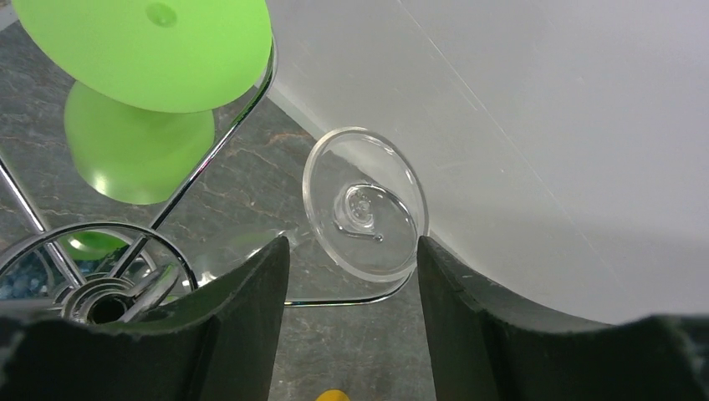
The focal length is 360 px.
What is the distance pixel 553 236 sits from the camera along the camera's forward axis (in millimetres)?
606

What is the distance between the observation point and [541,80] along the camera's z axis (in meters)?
0.40

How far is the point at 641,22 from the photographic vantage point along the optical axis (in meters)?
0.33

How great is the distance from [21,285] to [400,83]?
1.455 ft

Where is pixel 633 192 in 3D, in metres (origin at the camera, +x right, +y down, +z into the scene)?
(0.363, -0.012, 0.476)

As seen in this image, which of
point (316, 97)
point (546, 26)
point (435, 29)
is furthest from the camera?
point (316, 97)

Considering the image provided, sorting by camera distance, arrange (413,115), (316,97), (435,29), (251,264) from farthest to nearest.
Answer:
(316,97) → (413,115) → (435,29) → (251,264)

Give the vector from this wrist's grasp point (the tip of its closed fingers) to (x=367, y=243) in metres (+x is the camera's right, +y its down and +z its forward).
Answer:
(0.005, 0.000, 0.014)

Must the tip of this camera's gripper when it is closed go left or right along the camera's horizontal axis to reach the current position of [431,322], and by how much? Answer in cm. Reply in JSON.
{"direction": "right", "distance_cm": 2.6}

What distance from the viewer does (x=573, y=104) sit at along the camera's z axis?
16.14 inches

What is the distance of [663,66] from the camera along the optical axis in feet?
1.14

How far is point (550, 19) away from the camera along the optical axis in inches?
13.79

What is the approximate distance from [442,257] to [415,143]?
0.45 m

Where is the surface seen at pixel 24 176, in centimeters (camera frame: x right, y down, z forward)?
(-32.4, -2.4, 34.6)

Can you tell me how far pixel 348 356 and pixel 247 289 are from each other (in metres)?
0.48

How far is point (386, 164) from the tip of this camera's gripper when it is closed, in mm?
43

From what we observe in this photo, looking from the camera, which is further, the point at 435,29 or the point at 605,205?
the point at 605,205

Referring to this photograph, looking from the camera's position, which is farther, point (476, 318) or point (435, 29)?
point (435, 29)

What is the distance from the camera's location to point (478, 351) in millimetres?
76

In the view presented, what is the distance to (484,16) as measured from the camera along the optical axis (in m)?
0.37

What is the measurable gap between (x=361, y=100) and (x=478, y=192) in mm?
241

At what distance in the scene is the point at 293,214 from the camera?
521 mm

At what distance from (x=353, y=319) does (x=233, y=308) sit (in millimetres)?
492

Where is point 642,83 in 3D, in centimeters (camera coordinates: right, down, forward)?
(29.0, -12.2, 36.6)

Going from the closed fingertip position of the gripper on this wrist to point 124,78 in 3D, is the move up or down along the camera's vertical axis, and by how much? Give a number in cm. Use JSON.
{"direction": "up", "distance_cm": 5.7}

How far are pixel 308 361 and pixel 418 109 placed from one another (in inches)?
14.82

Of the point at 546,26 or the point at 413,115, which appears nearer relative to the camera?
the point at 546,26
